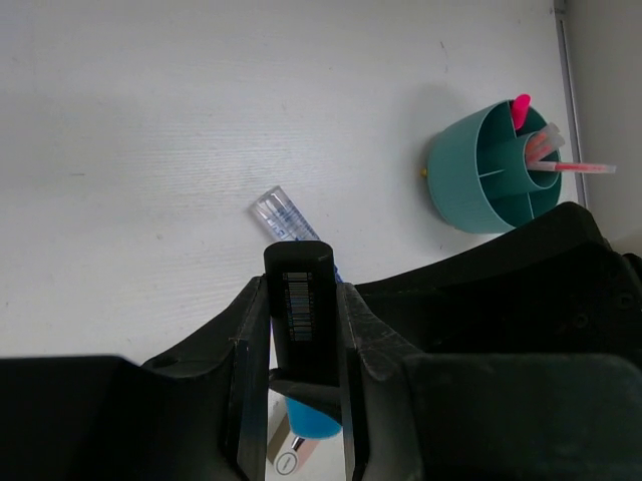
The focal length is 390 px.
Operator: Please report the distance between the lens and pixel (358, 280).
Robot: 44.4 cm
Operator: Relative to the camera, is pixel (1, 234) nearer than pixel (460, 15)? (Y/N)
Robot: Y
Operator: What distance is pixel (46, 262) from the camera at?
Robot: 31.3 cm
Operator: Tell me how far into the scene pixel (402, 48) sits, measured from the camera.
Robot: 48.8 cm
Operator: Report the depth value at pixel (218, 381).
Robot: 6.2 cm
